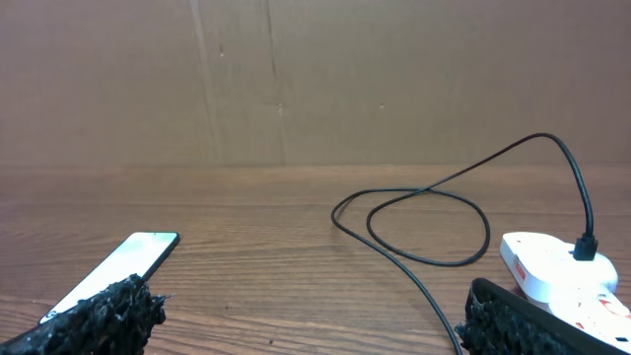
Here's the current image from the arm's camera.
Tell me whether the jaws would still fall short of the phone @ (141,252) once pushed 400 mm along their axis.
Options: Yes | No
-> No
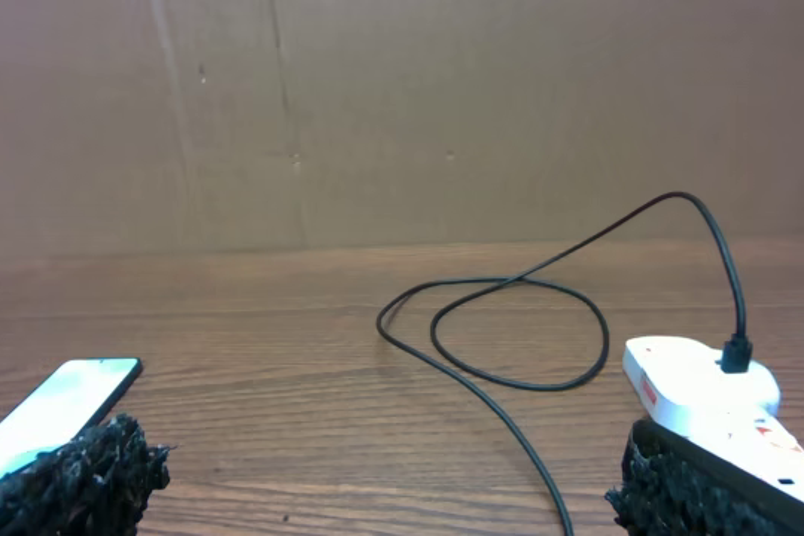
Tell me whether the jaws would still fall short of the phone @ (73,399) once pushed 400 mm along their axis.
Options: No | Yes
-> No
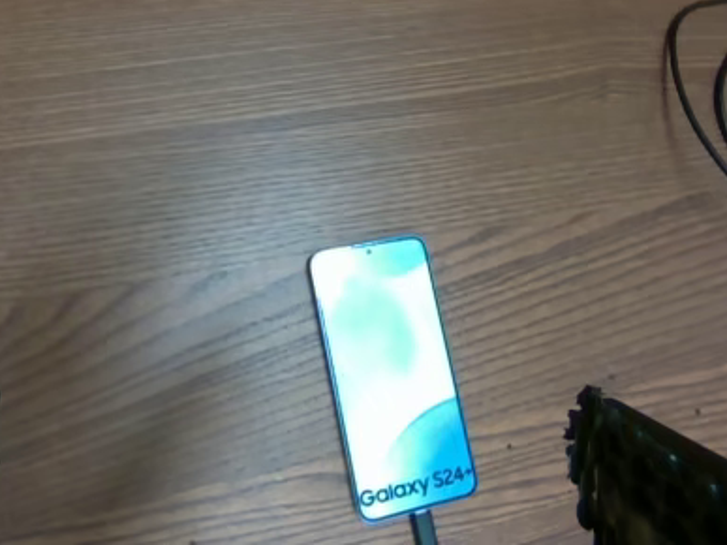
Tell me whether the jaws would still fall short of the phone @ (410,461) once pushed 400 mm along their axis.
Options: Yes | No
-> No
